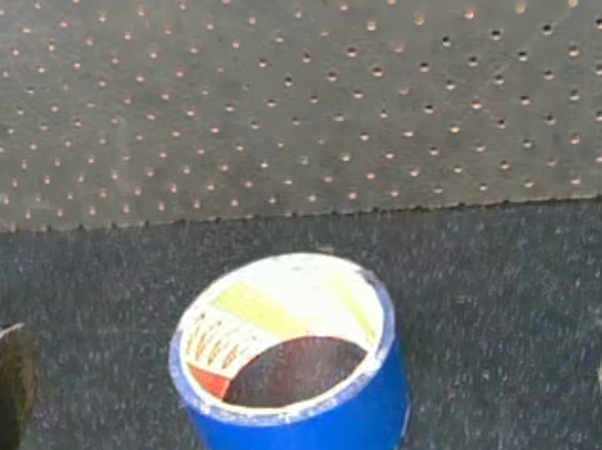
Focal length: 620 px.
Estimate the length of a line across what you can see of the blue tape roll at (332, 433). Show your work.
Physical size ≈ 9.0 cm
Edges: (169, 363), (402, 363)
Size in pixels = 402 - 169 = 233 px
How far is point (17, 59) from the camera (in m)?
0.384
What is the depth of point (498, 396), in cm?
26.0
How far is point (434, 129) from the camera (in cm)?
35.3
